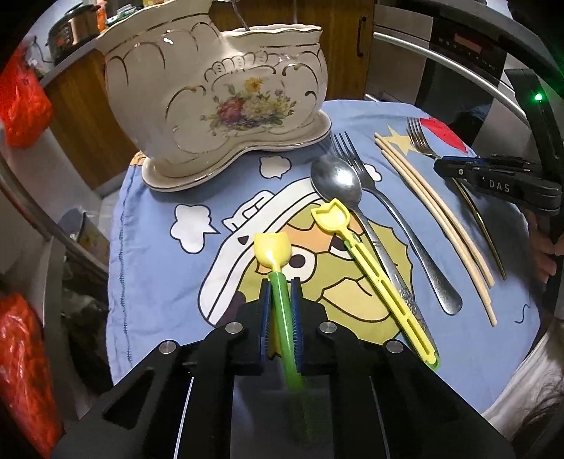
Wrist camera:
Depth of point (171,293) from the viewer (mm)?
Approximately 127 millimeters

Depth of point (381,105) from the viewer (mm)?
Approximately 260 millimeters

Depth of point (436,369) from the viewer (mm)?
Approximately 90 millimeters

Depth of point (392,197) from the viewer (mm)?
Approximately 166 millimeters

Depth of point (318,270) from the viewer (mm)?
Approximately 136 millimeters

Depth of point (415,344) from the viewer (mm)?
Approximately 98 millimeters

